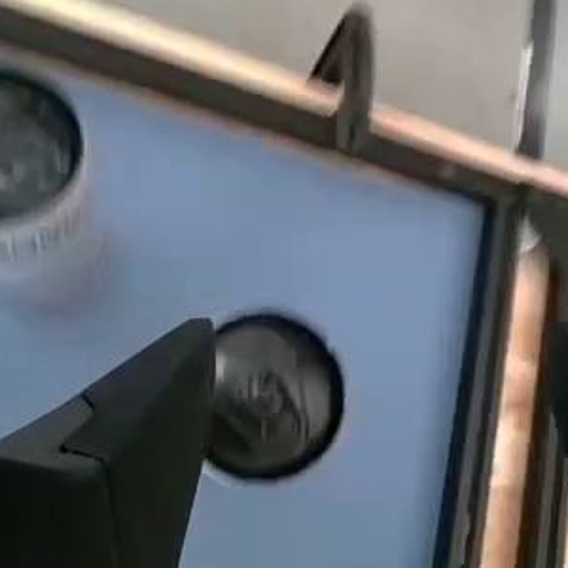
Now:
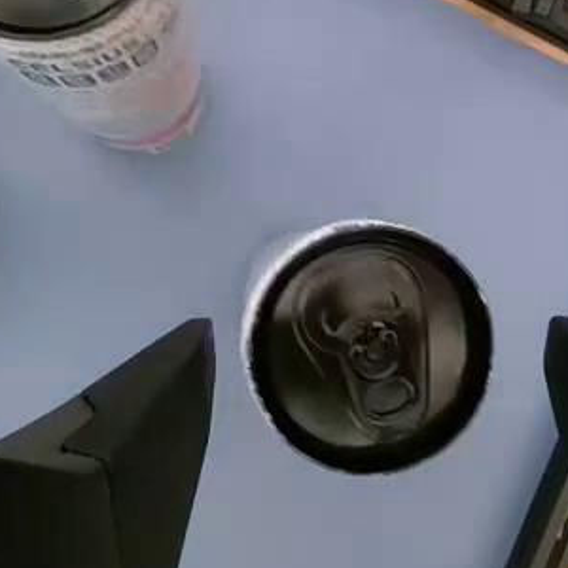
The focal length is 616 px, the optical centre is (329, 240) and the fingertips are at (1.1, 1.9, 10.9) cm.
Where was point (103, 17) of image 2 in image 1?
[44, 205]
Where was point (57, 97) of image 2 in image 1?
[3, 266]
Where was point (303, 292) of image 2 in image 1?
[221, 364]
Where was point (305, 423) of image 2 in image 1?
[224, 453]
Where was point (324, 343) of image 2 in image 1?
[231, 397]
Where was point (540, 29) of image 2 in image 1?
[361, 159]
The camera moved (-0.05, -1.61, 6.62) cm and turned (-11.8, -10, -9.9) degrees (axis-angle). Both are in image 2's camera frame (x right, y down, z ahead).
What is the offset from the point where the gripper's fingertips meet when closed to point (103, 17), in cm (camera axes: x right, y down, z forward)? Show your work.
In image 1: (44, 205)
Lens distortion: small
Corrected for the turn = (44, 205) rotated by (11.8, 10, 9.9) degrees = (178, 42)
Shift in x = 178 - 103 = 75 px
Pixels from centre = 178 - 329 = -151 px
Depth = (focal length × move right - pixels from centre × move ahead) / shift = (616 × (-0.05) - (-151) × 6.62) / 75 = (-30.8 - (-999.62)) / 75 = 968.82 / 75 = 12.9 cm
Right of the camera = (x - centre x) × depth / focal length = (103 - 329) × 12.9 / 616 = -4.7 cm
Down from the camera = (y - centre y) × depth / focal length = (17 - 240) × 12.9 / 616 = -4.7 cm
From the fingertips = (right, down, depth) - fingertips = (-4.7, -4.7, 12.9) - (1.1, 1.9, 10.9) = (-5.8, -6.6, 2.0) cm
Would the fingertips close on that exact spot? no
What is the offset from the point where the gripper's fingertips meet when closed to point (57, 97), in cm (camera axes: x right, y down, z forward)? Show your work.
In image 1: (3, 266)
Lens distortion: small
Corrected for the turn = (3, 266) rotated by (11.8, 10, 9.9) degrees = (136, 96)
Shift in x = 136 - 57 = 79 px
Pixels from centre = 136 - 329 = -193 px
Depth = (focal length × move right - pixels from centre × move ahead) / shift = (616 × (-0.05) - (-193) × 6.62) / 79 = (-30.8 - (-1277.66)) / 79 = 1246.86 / 79 = 15.8 cm
Right of the camera = (x - centre x) × depth / focal length = (57 - 329) × 15.8 / 616 = -7.0 cm
Down from the camera = (y - centre y) × depth / focal length = (97 - 240) × 15.8 / 616 = -3.7 cm
From the fingertips = (right, down, depth) - fingertips = (-7.0, -3.7, 15.8) - (1.1, 1.9, 10.9) = (-8.1, -5.6, 4.9) cm
Would the fingertips close on that exact spot? no
